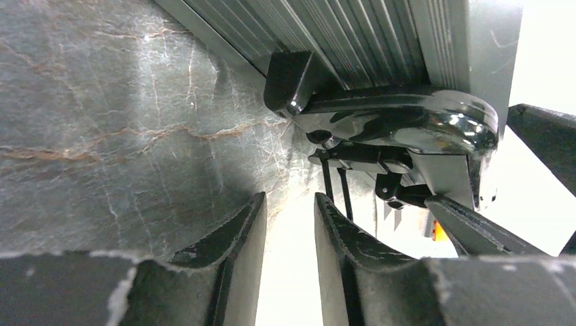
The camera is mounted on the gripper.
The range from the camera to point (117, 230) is 0.096 metres.
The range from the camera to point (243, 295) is 0.088 metres.
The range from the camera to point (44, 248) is 0.080 metres.
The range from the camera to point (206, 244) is 0.085 metres.
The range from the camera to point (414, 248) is 0.495 metres.
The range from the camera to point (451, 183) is 0.118 metres.
